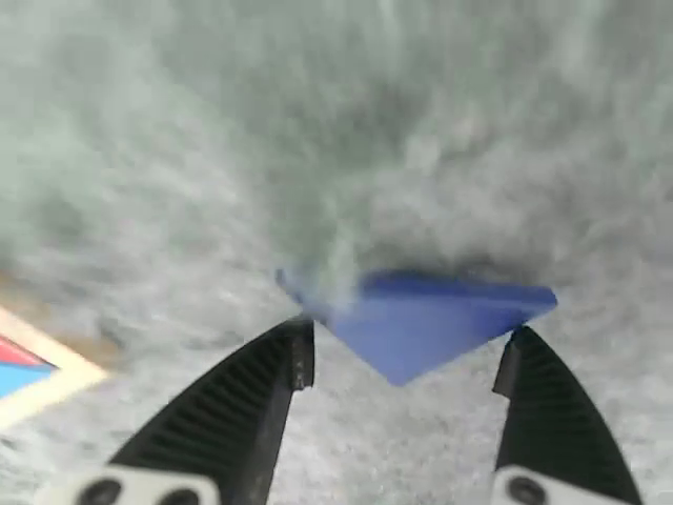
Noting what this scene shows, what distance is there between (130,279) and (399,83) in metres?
0.083

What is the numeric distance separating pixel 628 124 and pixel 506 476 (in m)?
0.070

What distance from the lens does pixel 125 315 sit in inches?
5.24

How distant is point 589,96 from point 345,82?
46mm

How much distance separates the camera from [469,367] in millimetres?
147

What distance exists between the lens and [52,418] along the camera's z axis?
0.169m

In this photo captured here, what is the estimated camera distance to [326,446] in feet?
0.589

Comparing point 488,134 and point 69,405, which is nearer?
point 488,134

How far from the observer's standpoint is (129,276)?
0.123 metres

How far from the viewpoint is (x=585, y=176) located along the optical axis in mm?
102

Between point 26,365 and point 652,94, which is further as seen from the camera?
point 26,365

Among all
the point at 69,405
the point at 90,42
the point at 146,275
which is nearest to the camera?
the point at 90,42

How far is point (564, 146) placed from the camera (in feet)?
0.320

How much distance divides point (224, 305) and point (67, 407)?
80mm

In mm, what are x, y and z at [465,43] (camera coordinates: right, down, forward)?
(24, -36, 85)

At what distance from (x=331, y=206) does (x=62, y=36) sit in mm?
60

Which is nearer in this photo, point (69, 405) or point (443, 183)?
point (443, 183)

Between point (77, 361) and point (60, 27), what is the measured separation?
0.292 feet

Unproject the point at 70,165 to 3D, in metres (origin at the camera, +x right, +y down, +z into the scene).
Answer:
(-0.055, -0.017, 0.102)

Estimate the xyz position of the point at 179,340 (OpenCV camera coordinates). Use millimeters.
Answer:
(-44, 27, 140)

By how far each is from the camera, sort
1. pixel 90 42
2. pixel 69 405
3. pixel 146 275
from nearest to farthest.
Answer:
pixel 90 42 < pixel 146 275 < pixel 69 405

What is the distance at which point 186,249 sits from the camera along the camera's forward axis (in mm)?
118

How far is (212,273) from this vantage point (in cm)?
12.3
